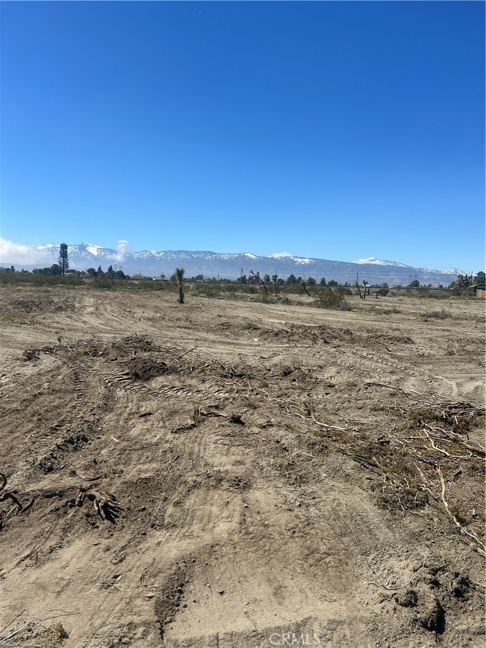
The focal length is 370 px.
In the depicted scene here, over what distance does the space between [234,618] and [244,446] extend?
242 cm

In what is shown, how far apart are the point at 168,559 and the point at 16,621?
3.73ft

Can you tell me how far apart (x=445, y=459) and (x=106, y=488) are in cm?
424

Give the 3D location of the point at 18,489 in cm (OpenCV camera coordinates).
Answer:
(-245, 181, 409)

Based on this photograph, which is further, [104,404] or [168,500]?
[104,404]

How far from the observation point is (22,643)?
252cm

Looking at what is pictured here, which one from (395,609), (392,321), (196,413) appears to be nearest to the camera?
(395,609)

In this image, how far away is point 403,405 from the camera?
666 cm

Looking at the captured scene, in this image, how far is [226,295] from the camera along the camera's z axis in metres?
32.7

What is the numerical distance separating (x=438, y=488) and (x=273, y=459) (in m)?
1.93

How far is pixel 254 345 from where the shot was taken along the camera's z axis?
11.6 meters

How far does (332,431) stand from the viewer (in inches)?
219

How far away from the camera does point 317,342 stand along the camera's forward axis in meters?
11.9

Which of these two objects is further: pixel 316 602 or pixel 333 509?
pixel 333 509

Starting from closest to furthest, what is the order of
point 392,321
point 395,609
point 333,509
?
point 395,609 → point 333,509 → point 392,321

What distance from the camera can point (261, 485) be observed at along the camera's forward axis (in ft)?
14.1

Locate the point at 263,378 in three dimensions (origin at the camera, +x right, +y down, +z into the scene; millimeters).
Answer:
(447, 1189, 8141)

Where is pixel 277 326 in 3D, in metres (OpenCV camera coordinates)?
(1.41, 0.09, 15.29)

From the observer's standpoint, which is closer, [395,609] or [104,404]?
[395,609]

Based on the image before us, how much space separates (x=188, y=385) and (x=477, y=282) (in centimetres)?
6127

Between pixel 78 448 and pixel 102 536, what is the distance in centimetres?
174

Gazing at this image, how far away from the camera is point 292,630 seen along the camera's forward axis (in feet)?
8.81

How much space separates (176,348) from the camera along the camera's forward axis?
1029 cm
